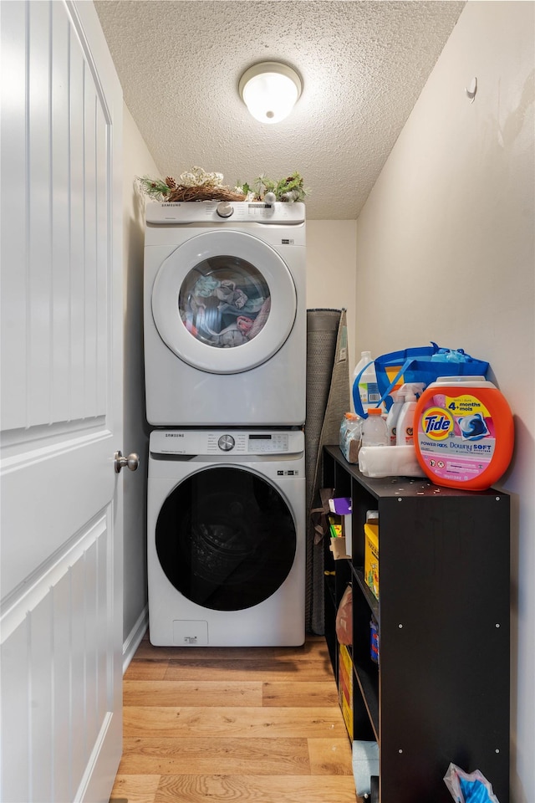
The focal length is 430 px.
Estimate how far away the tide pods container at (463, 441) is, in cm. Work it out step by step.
Edge pixels: (463, 376), (463, 490)
Real span ≈ 26.3 cm
Apparent span = 490 - 376 = 114 px
Distance = focal length · real span / apparent span = 430 · 26.3 / 114 = 99.2 cm
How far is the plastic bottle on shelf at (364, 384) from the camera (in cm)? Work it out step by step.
Edge pixels: (361, 352), (367, 409)
Real span ≈ 20.6 cm
Apparent span = √((367 - 361)² + (409 - 352)²) = 57 px
Distance = focal length · real span / apparent span = 430 · 20.6 / 57 = 155.4 cm
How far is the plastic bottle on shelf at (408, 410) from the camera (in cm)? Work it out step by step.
Edge pixels: (413, 383), (404, 445)
Real span ≈ 17.0 cm
Apparent span = √((413 - 404)² + (445 - 383)²) = 63 px
Distance = focal length · real span / apparent span = 430 · 17.0 / 63 = 116.0 cm
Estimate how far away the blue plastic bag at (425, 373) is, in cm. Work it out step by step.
Edge pixels: (353, 408), (487, 361)
Real span ≈ 39.7 cm
Apparent span = √((487 - 353)² + (408 - 361)²) = 142 px
Distance = focal length · real span / apparent span = 430 · 39.7 / 142 = 120.2 cm
